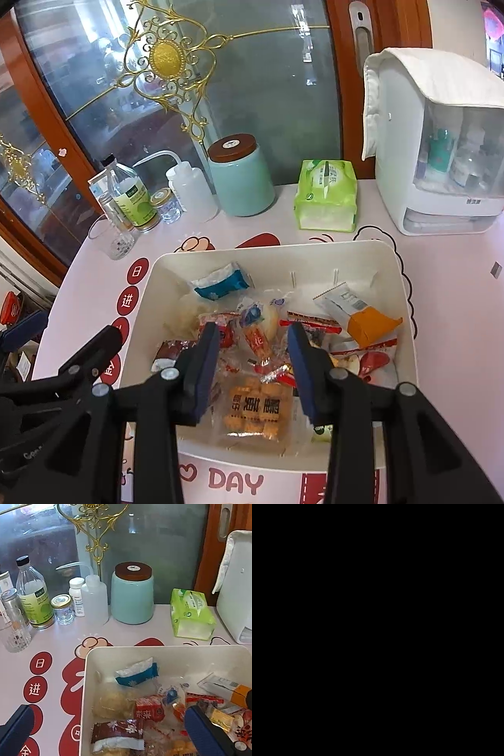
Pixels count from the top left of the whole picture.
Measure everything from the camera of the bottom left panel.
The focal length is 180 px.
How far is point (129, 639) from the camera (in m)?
0.419
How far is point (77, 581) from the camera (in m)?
0.414
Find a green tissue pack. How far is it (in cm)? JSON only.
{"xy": [191, 613], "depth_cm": 37.0}
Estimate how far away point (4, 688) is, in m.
0.348
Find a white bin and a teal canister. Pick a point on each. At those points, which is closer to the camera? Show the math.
White bin: at (167, 649), depth ≈ 28.9 cm
Teal canister: at (132, 592), depth ≈ 37.6 cm
Comparison: 28.9 < 37.6
Closer: white bin
